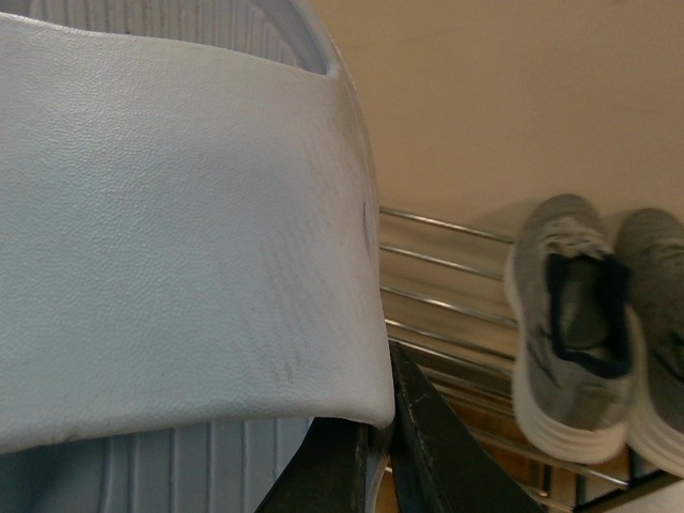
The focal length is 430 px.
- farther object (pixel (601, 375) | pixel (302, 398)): Pixel (601, 375)
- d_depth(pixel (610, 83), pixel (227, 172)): 31.1 centimeters
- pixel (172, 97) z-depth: 7.1 centimeters
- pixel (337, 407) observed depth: 6.8 centimeters
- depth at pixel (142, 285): 6.0 centimeters
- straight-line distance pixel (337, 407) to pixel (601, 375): 25.4 centimeters
